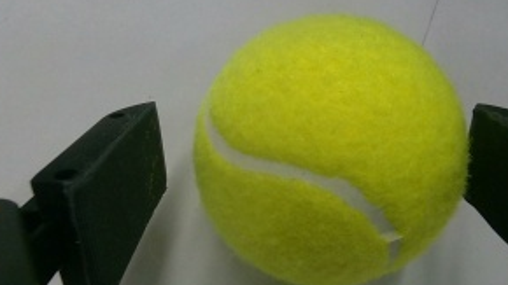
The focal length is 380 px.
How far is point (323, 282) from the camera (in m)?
0.080
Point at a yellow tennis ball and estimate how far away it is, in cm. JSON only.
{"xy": [330, 149], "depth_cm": 6.7}
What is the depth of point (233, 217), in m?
0.078
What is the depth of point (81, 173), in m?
0.067
